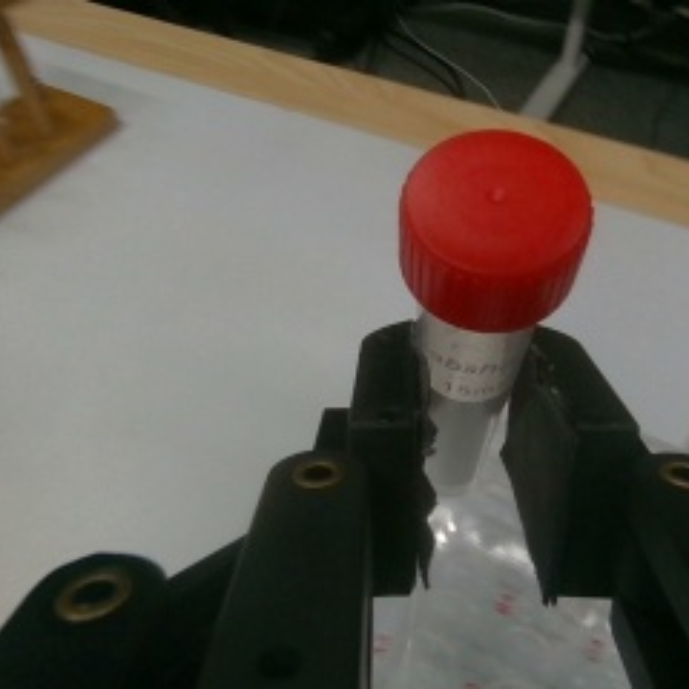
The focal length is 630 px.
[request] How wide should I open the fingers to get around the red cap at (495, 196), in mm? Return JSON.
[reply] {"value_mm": 18}
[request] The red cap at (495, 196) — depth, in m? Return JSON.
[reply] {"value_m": 0.060}
